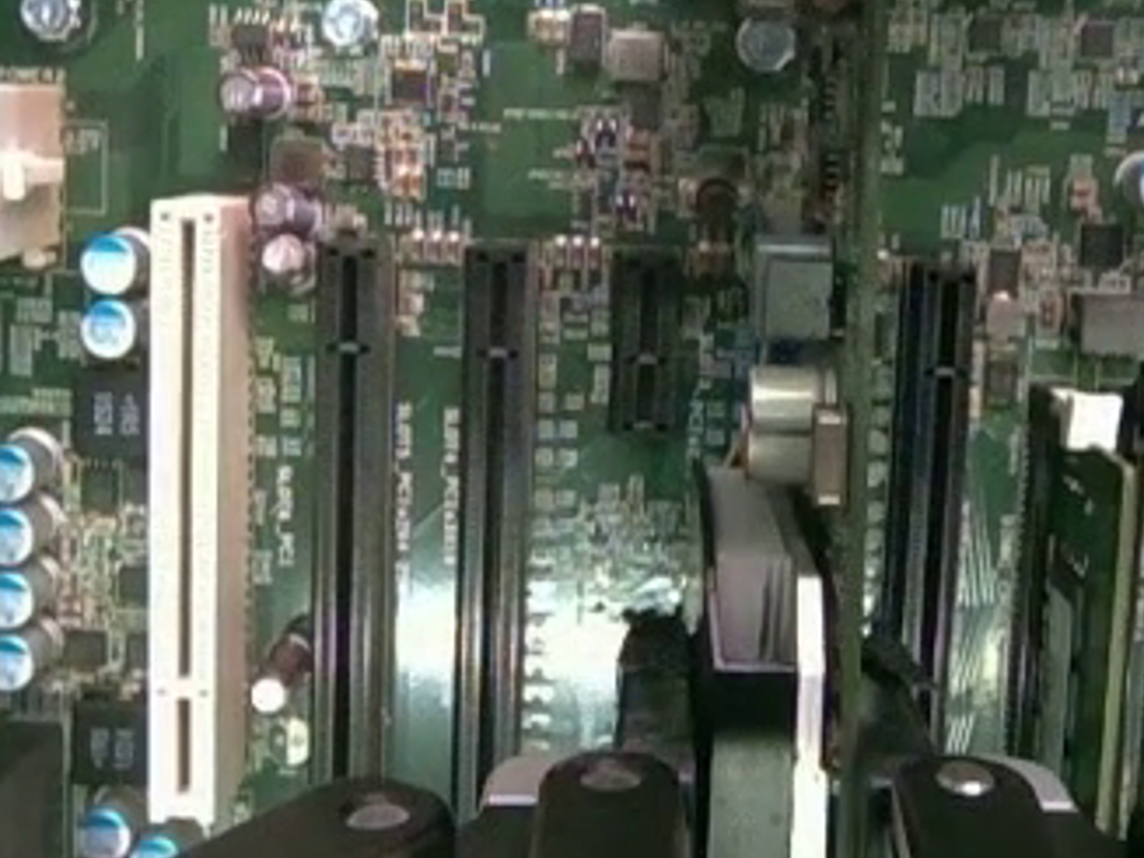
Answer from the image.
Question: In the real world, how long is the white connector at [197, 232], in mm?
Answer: 86 mm.

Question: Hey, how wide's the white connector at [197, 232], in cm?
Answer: 1.3 cm.

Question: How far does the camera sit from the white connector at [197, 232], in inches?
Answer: 7.2 in.

